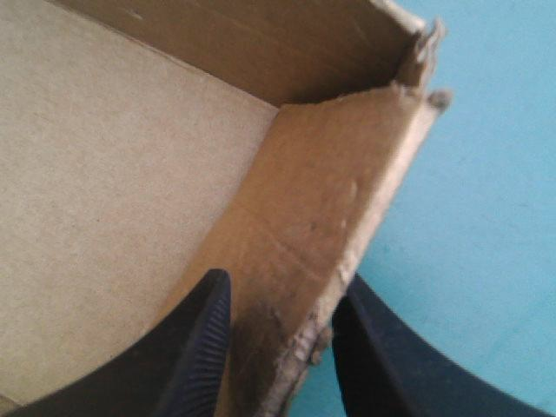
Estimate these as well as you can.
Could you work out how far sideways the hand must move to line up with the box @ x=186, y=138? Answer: left by 4.4 cm
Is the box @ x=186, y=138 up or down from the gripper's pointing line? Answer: up
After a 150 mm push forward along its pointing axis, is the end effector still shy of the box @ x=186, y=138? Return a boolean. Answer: false
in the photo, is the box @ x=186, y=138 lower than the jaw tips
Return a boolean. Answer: false
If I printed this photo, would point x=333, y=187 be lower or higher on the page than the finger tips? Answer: higher
